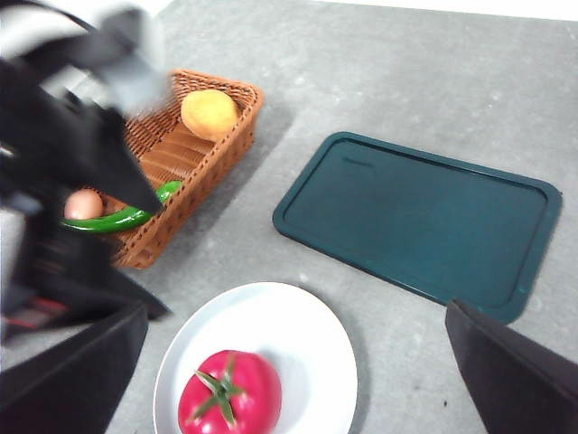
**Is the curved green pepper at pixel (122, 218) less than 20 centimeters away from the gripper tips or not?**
No

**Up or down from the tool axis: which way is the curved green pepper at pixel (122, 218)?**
Down

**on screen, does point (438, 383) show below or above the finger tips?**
Below

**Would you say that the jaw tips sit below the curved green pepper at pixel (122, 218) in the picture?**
Yes

